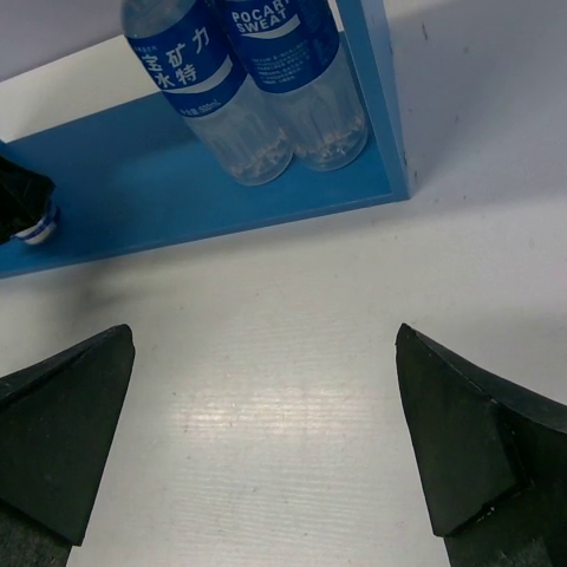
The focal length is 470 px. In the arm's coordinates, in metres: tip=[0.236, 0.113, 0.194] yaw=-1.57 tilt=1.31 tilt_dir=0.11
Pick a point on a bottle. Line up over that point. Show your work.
Bottle: at (178, 40)
Going straight down, the gripper lands at: (383, 415)
Error right in the picture: about -0.074 m
Error up in the picture: about 0.204 m
Picture right, in the arm's axes = (cos(yaw), sin(yaw)) = (cos(-1.57), sin(-1.57)) = (0.001, -1.000)
Picture up, in the arm's axes = (-sin(yaw), cos(yaw)) = (1.000, 0.001)
Move = error right * picture right + error up * picture up = -0.074 * (0.001, -1.000) + 0.204 * (1.000, 0.001) = (0.204, 0.074) m
New position = tip + move = (0.236, 0.113) + (0.204, 0.074) = (0.440, 0.187) m
Distance to move = sqrt(0.204^2 + 0.074^2) = 0.217 m
Lined up before the move (within 0.02 m)? 0.217 >= 0.02, so no
